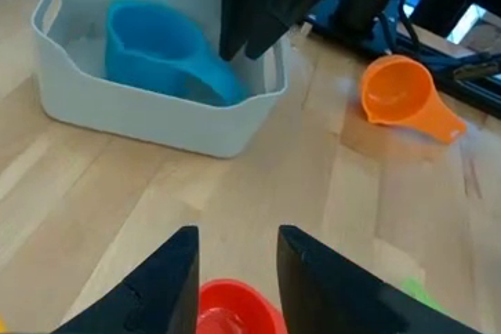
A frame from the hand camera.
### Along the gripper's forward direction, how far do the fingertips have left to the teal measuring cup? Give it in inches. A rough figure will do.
Approx. 13 in.

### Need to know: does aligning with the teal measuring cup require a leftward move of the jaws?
Yes.

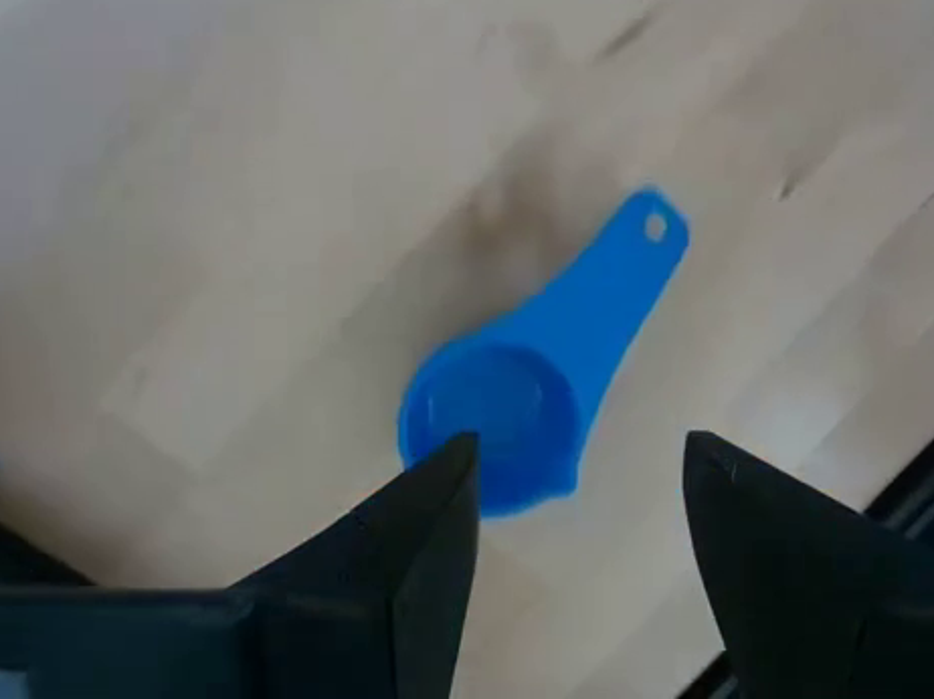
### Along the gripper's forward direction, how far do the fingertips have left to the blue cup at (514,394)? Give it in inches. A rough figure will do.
Approx. 4 in.

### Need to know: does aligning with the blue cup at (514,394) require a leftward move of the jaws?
Yes.

